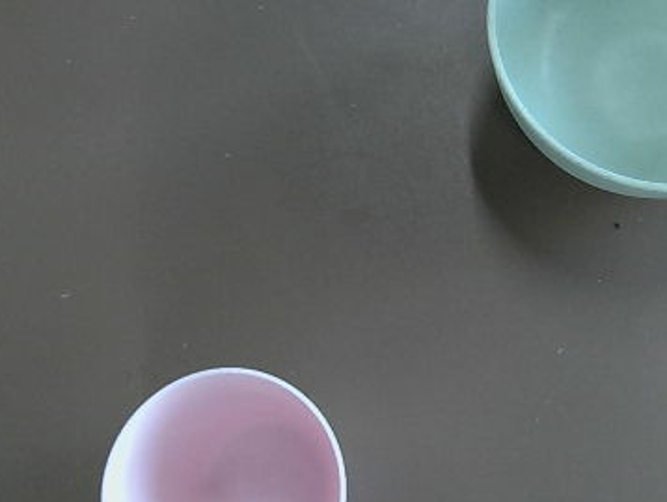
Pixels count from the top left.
Q: What's the range from the camera to pixel column 571, row 83? Give it in centimetres.
A: Approximately 36.4 centimetres.
Q: How far apart are pixel column 295, row 168 and pixel column 556, row 333 in real space, point to point? Give it in centimetres.
A: Approximately 13.2 centimetres.
Q: What's the z-distance of pixel column 198, row 202 from the camera? Give it in centimetres.
A: Approximately 37.9 centimetres.
